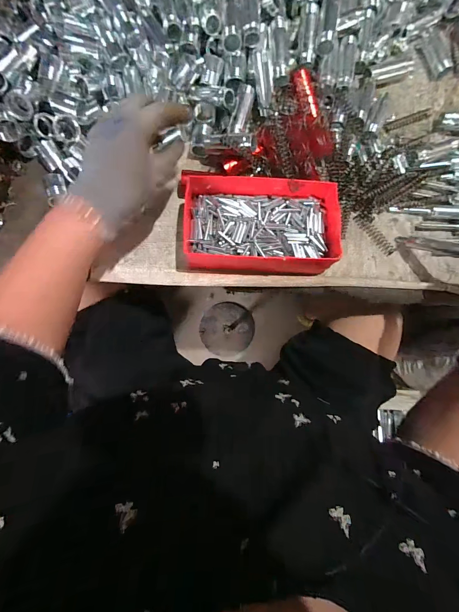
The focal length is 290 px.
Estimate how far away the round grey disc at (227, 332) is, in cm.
96.2
